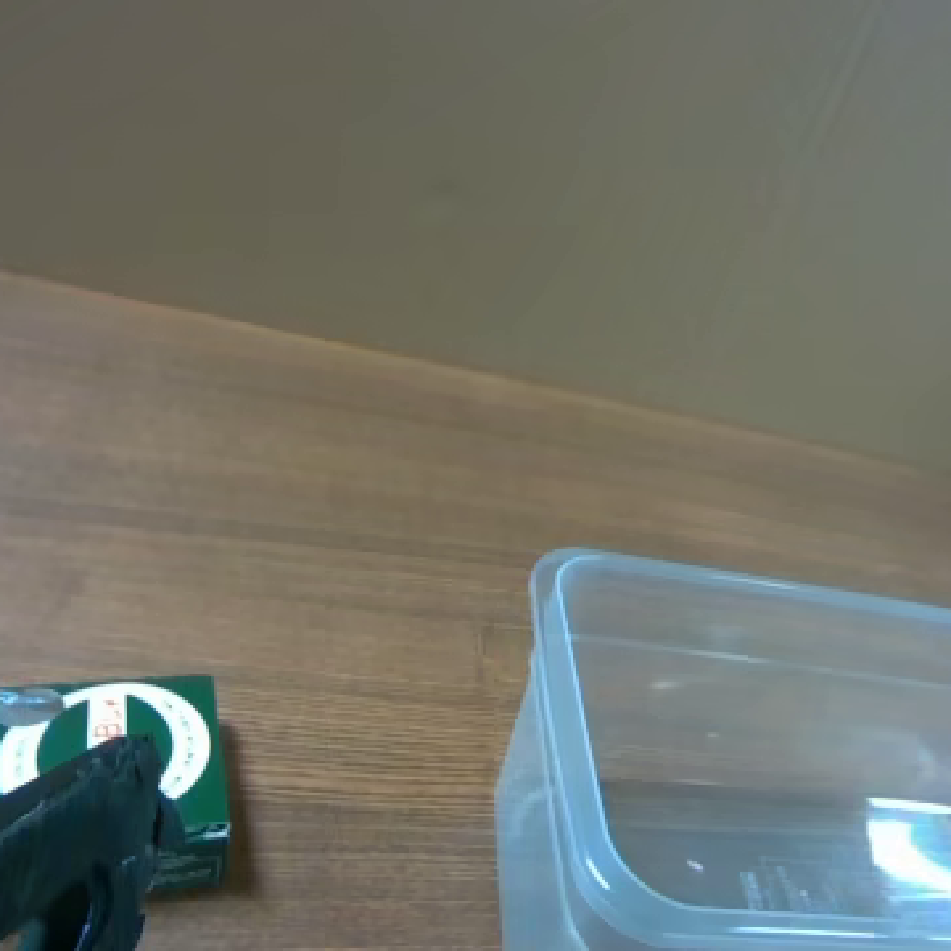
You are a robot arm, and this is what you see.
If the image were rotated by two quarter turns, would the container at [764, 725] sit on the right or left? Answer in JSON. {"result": "left"}
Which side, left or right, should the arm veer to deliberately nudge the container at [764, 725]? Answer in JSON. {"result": "right"}
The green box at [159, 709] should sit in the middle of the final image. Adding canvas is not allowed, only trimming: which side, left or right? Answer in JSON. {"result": "right"}
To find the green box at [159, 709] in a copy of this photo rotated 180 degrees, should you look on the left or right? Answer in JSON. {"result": "right"}
